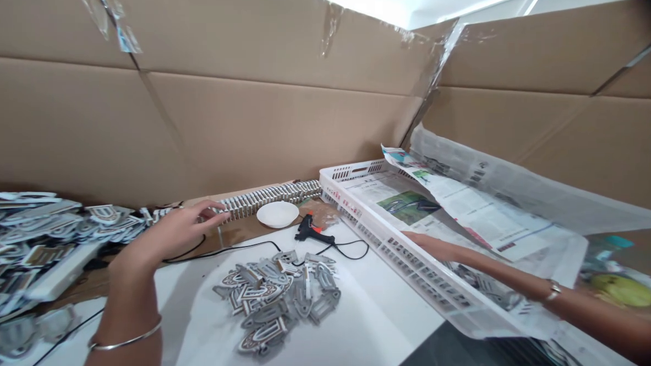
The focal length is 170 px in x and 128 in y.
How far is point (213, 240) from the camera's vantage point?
446 mm

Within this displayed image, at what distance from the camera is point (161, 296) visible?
32.3 centimetres

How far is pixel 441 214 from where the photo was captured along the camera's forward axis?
0.570m

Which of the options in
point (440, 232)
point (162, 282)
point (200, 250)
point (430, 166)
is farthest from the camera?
point (430, 166)

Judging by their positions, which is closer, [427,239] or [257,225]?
[427,239]

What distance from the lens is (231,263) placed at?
39.7 cm

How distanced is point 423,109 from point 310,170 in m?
0.552

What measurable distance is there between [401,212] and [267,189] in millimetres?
447

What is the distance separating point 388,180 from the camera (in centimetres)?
72.7

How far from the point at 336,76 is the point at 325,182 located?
0.393 m

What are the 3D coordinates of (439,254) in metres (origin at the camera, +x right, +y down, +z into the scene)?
(0.211, 0.179, 0.323)

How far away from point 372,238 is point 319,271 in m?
0.190

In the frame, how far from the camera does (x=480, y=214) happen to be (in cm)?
48.2

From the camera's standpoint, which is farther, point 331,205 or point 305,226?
point 331,205

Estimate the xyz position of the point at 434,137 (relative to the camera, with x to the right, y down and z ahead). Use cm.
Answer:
(33.3, -18.3, 53.8)

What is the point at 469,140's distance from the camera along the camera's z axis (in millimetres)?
578

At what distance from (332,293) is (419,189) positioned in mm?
549

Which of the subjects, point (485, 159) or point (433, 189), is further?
point (433, 189)

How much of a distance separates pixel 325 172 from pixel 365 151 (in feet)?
0.806

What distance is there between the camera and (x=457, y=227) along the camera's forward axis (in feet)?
1.709

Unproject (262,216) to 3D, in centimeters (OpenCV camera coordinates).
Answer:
(-18.1, 12.7, 48.9)

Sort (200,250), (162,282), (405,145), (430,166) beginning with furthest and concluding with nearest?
(405,145) → (430,166) → (200,250) → (162,282)

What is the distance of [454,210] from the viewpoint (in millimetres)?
493
